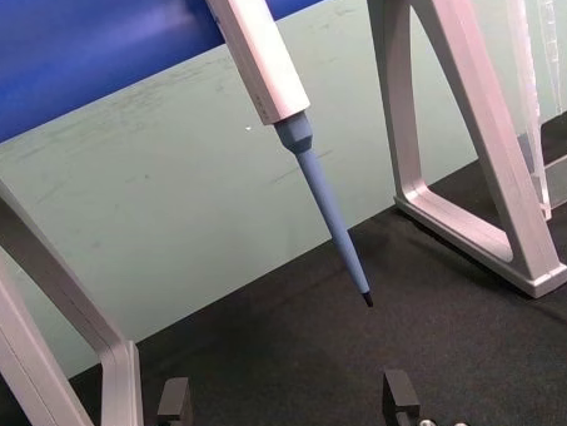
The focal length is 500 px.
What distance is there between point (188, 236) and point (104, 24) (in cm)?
50.4

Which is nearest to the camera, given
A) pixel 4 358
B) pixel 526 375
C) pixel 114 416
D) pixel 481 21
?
pixel 4 358

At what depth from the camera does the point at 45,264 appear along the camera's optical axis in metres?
0.32

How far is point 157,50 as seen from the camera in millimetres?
238

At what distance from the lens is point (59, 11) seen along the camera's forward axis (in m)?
0.23

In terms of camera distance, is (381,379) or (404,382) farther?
(381,379)

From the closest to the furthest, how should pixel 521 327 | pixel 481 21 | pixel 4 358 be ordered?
pixel 4 358, pixel 521 327, pixel 481 21

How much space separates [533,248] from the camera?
29.7 cm

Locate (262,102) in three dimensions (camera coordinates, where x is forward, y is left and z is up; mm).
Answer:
(226, 10, 51)

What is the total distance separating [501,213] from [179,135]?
47.0 centimetres

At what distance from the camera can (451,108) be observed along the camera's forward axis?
2.652 ft

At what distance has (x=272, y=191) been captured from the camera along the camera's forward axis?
74.1 cm

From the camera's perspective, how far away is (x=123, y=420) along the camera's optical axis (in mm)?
328

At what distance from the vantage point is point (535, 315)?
0.29 metres

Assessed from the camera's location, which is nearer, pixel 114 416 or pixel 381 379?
pixel 381 379

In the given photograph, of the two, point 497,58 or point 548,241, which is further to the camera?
point 497,58

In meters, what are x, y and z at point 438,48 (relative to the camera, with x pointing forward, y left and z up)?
(0.273, -0.086, 0.091)

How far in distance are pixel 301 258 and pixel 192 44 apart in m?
0.24

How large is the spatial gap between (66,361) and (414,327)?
0.57 meters

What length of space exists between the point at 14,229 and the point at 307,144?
7.41 inches

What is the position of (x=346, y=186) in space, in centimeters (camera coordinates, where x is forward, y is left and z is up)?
(78.4, -9.8, 4.3)

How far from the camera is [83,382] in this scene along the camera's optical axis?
396mm

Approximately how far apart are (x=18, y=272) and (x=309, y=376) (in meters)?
0.48
